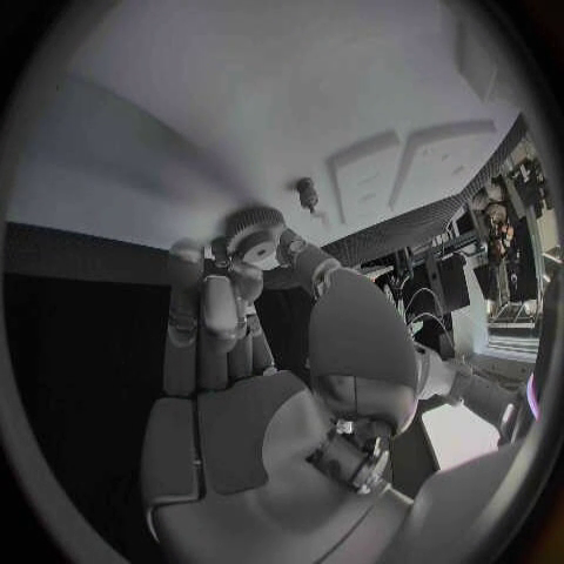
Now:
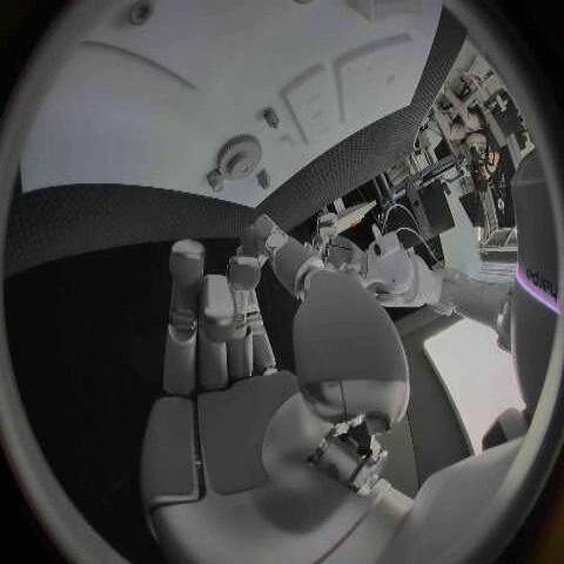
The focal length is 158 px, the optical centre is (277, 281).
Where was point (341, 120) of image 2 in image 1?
[389, 205]
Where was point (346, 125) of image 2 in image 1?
[391, 209]
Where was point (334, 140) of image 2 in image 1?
[373, 221]
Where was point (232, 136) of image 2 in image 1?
[247, 205]
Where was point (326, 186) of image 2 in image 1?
[349, 255]
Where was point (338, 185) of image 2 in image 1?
[362, 255]
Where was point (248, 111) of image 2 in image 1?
[276, 176]
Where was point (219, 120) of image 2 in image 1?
[229, 184]
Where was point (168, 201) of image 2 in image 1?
[163, 257]
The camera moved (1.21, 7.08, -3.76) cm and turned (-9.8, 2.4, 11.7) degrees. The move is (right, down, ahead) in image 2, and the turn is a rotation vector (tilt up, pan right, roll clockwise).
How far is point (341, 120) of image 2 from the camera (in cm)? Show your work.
Same point in image 1: (389, 205)
Lens distortion: too large to triangulate
Depth ≈ 18.2 cm
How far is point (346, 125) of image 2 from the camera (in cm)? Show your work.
Same point in image 1: (391, 209)
Lens distortion: too large to triangulate
Depth ≈ 19.7 cm
